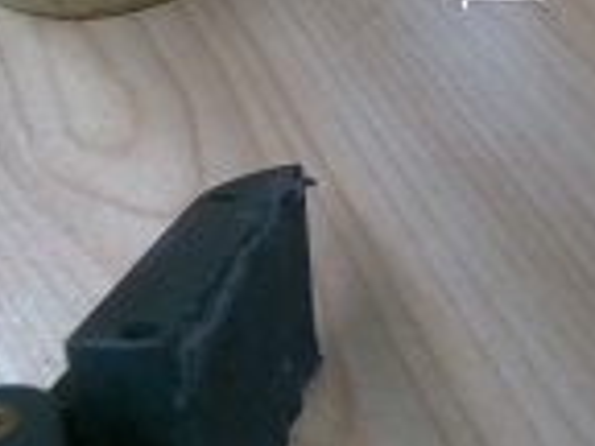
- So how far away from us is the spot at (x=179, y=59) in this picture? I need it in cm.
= 13.3
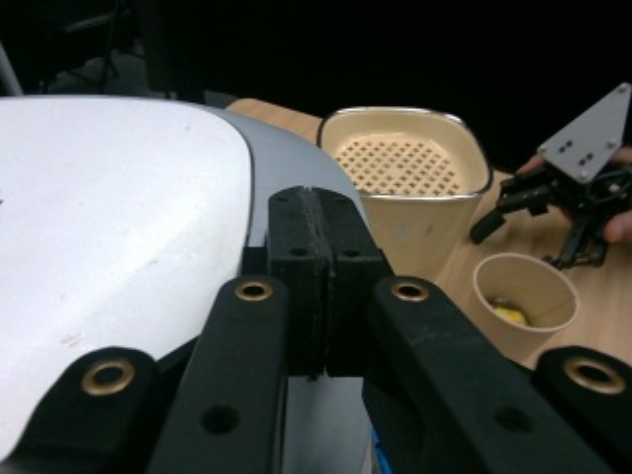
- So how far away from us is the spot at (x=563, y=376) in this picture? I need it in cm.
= 6.2
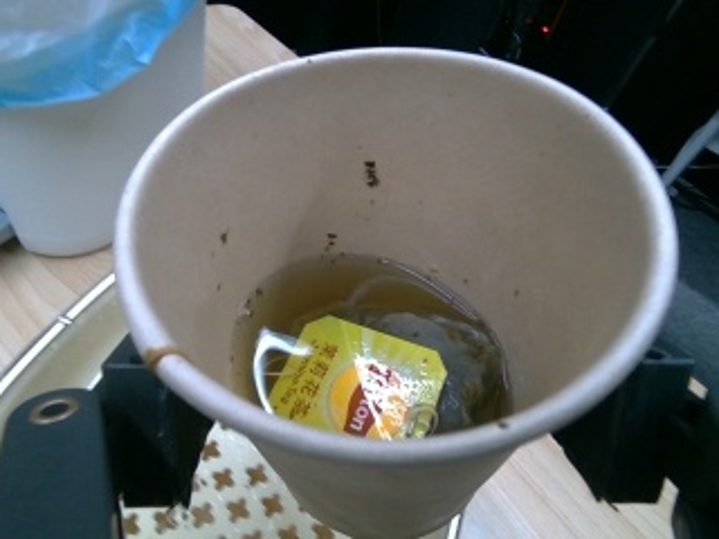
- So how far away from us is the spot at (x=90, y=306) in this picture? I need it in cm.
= 16.2
